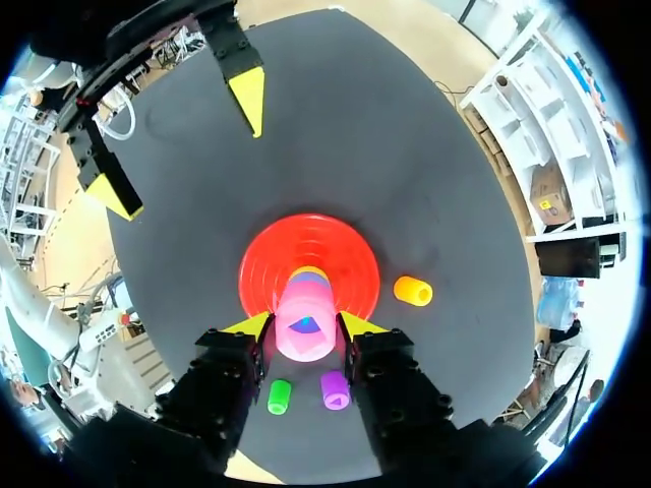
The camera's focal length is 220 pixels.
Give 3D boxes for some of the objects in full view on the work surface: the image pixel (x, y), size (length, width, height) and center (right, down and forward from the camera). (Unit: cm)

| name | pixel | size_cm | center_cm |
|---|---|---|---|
| orange plastic cup | [415, 292] | [3.1, 2.9, 5.2] | [10.4, 5.5, 24.2] |
| green plastic cup | [280, 389] | [2.8, 2.7, 5.6] | [-5.6, 19.9, 22.9] |

